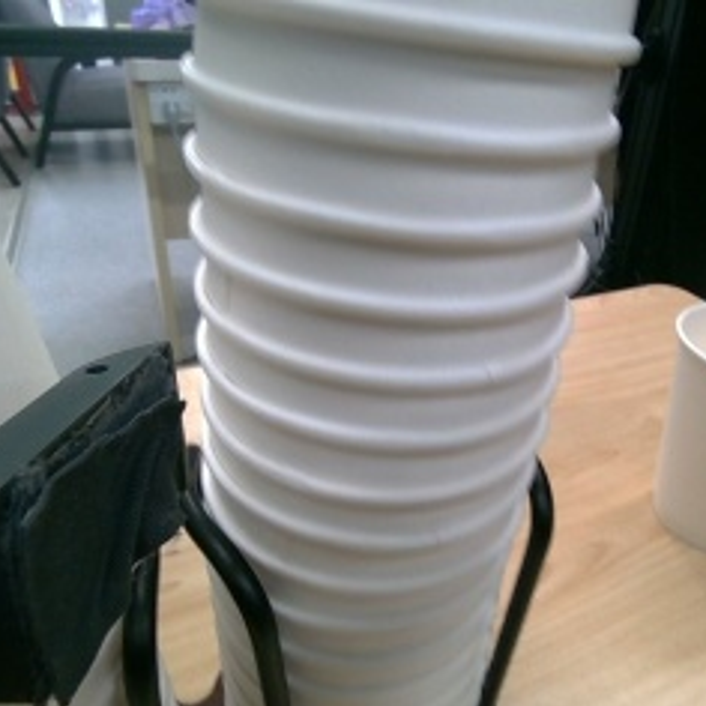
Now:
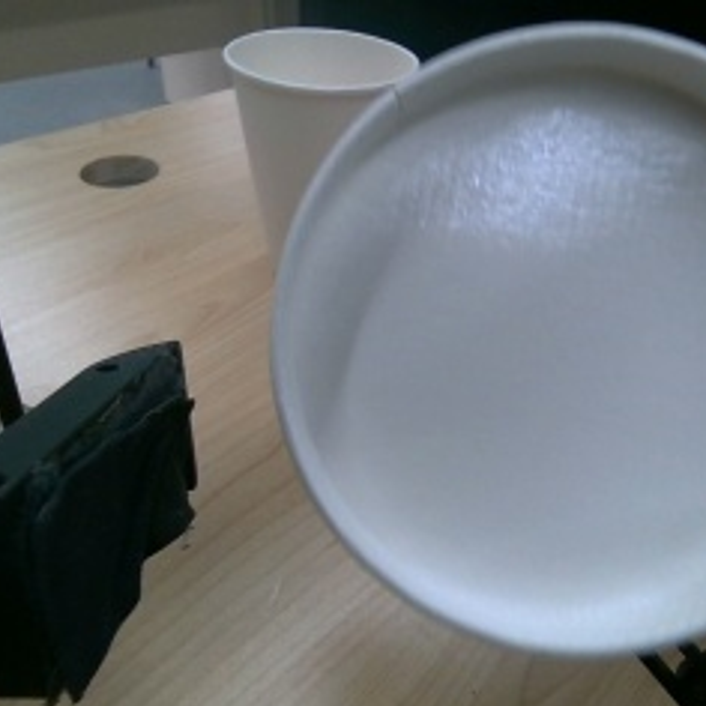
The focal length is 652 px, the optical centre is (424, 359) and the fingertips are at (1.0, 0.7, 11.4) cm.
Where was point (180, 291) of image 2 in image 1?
[570, 522]
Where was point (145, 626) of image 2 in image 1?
out of view
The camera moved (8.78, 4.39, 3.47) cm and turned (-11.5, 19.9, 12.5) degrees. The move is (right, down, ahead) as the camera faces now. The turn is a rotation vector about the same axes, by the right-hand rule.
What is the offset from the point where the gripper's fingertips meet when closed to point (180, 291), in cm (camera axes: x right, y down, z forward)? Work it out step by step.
In image 1: (570, 522)
Lens distortion: small
Corrected for the turn = (570, 522) rotated by (11.5, -19.9, -12.5) degrees = (357, 376)
Disparity in x = 357 - 180 = 177 px
Pixels from centre = 357 - 424 = -67 px
Depth = (focal length * move right - pixels from centre * move ahead) / disparity = (652 * 8.78 - (-67) * 3.47) / 177 = (5724.56 - (-232.49)) / 177 = 5957.05 / 177 = 33.7 cm
Right of the camera = (x - centre x) * depth / focal length = (180 - 424) * 33.7 / 652 = -12.6 cm
Down from the camera = (y - centre y) * depth / focal length = (291 - 359) * 33.7 / 652 = -3.5 cm
From the fingertips = (right, down, depth) - fingertips = (-12.6, -3.5, 33.7) - (1.0, 0.7, 11.4) = (-13.6, -4.2, 22.3) cm
Between the fingers? no
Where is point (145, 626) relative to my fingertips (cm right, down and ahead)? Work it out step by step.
In image 1: out of view, so can't triangulate
Estimated depth: about 19.9 cm
Right of the camera = (x - centre x) * depth / focal length = (145 - 424) * 19.9 / 652 = -8.5 cm
Down from the camera = (y - centre y) * depth / focal length = (626 - 359) * 19.9 / 652 = 8.1 cm
From the fingertips = (right, down, depth) - fingertips = (-8.5, 8.1, 19.9) - (1.0, 0.7, 11.4) = (-9.5, 7.4, 8.5) cm
Between the fingers? no
